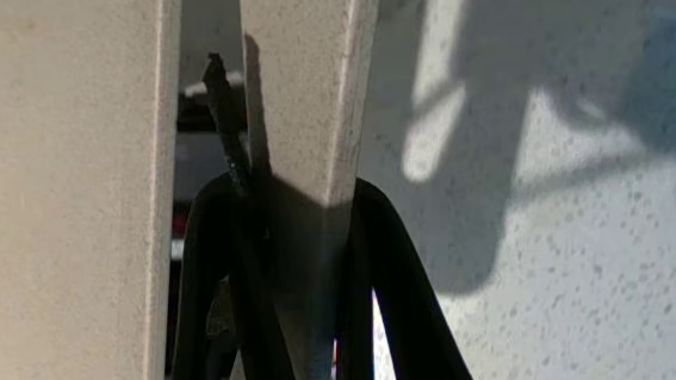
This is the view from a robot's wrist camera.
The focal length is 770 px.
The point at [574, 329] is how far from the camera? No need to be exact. Its depth is about 14 in.
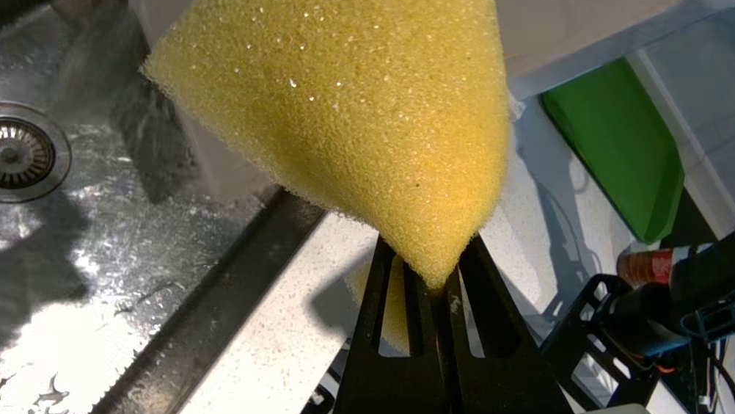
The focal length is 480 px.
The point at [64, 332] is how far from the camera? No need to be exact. Its depth is about 22 in.
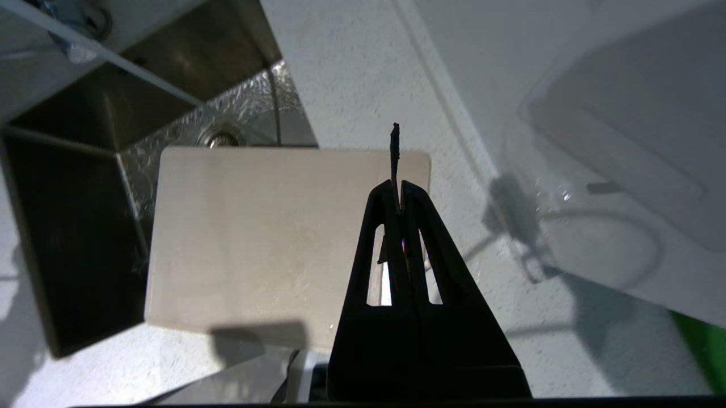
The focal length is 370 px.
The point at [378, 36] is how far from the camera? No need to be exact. Its depth is about 18 in.
